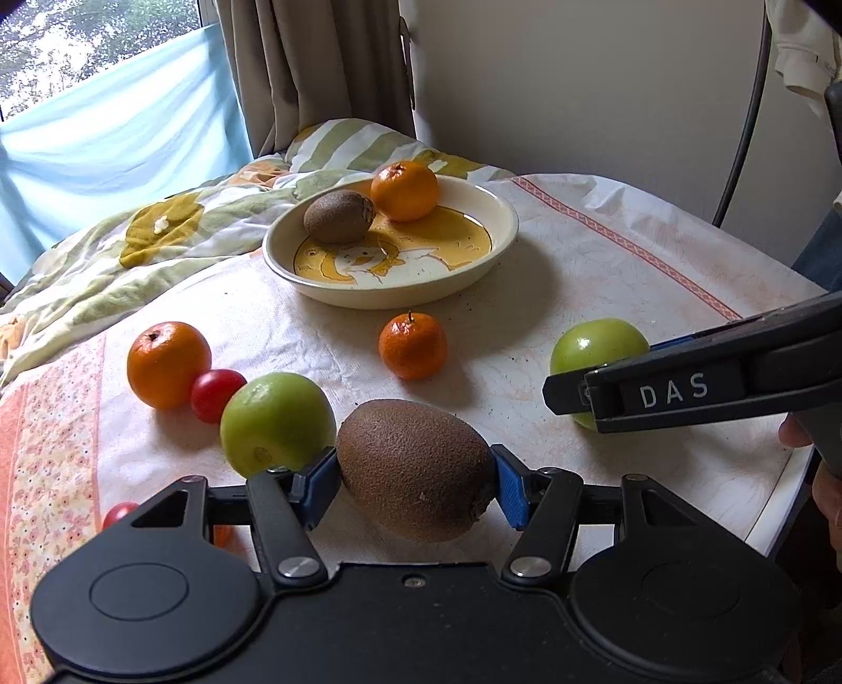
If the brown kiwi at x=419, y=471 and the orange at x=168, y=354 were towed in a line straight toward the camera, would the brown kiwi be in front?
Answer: yes
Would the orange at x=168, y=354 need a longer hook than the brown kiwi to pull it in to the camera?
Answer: yes
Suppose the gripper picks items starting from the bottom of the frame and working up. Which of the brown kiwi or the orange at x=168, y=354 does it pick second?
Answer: the orange
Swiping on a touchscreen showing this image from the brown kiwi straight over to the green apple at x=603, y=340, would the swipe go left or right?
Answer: right
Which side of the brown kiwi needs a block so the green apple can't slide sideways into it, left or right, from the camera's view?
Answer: right
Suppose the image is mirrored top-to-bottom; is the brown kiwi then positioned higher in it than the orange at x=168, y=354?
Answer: yes
